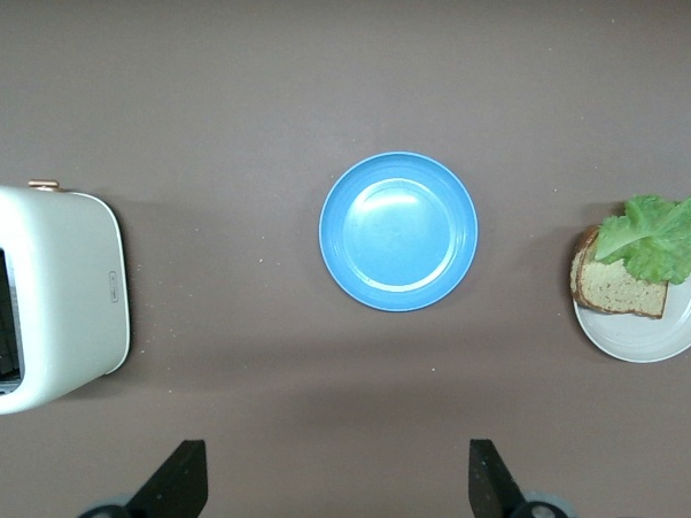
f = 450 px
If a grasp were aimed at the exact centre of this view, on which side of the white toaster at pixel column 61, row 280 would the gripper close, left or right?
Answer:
right
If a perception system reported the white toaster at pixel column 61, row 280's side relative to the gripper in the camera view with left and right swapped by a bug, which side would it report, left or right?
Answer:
right
